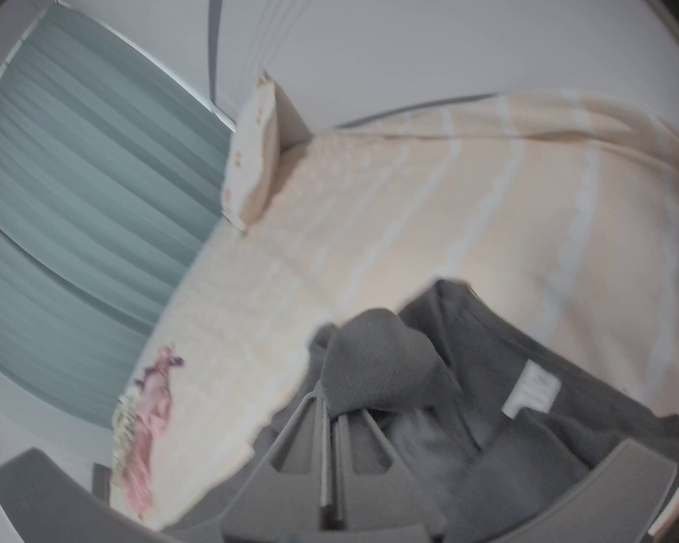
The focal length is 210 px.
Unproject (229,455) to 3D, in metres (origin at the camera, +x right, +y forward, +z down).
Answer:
(-0.128, 0.183, 0.219)

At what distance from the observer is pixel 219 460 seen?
187 millimetres

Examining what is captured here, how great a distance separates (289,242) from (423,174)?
0.23 m

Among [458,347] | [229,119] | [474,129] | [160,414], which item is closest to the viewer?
[458,347]

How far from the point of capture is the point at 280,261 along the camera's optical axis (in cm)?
33.2

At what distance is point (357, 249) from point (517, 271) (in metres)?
0.16

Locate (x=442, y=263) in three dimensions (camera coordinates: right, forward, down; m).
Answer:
(0.084, 0.165, -0.007)

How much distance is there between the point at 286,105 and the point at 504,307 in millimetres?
652

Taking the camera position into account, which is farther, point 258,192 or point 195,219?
point 195,219

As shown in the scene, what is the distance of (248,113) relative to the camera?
1.534 feet

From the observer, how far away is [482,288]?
0.437 ft

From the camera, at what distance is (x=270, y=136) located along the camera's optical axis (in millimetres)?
486

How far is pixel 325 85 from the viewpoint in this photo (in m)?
0.34

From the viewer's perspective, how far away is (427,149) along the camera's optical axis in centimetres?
25.5

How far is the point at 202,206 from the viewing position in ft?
4.18

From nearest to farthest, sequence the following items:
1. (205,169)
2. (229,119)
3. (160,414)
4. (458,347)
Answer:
(458,347)
(160,414)
(229,119)
(205,169)

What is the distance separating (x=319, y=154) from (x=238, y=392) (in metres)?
0.53

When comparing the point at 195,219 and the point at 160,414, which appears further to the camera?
the point at 195,219

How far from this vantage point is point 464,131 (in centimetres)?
21.2

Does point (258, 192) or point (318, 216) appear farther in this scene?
point (258, 192)

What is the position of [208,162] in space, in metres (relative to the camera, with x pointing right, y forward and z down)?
(-0.864, 1.192, -0.745)

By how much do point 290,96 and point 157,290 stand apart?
1562mm

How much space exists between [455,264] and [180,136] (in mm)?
1639
